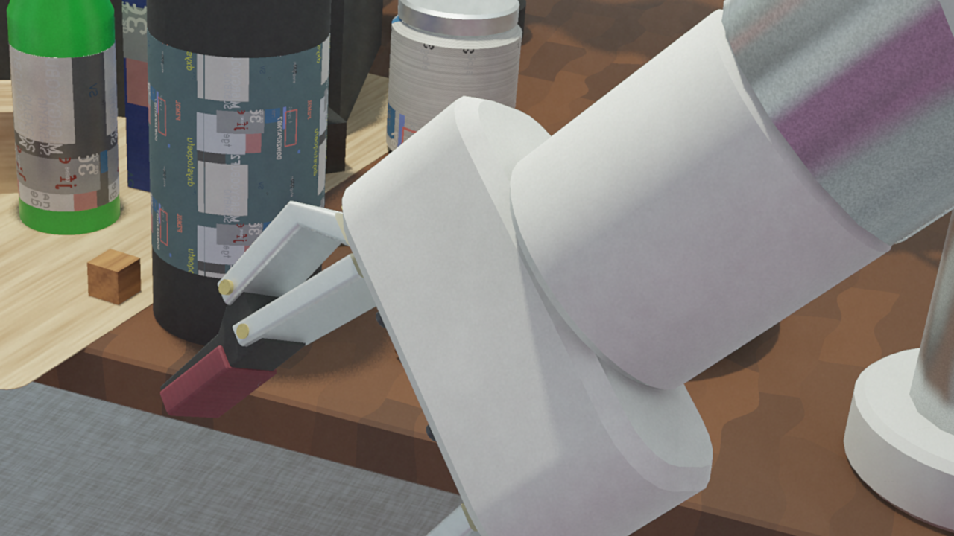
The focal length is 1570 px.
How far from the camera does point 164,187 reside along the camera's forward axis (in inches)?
30.16

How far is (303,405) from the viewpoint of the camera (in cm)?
75.2

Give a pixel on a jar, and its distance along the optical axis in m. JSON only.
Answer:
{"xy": [449, 59], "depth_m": 0.970}

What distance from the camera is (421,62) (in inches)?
38.45

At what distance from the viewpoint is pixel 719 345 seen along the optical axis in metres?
0.37

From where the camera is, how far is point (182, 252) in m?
0.77

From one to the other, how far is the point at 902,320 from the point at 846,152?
56.6 centimetres

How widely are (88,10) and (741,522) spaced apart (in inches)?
17.22

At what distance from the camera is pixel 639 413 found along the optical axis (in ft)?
1.22

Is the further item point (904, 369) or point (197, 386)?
point (904, 369)

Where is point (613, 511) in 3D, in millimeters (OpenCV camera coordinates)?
(32, 58, 372)

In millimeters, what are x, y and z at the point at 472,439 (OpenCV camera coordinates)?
(-1, 42, 383)

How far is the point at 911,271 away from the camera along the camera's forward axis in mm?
933

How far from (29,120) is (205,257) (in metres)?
0.17

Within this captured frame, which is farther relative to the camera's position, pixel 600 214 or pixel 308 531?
pixel 308 531

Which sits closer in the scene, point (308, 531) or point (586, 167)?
point (586, 167)

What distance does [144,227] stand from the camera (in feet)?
2.98

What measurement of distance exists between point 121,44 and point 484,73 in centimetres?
24.5
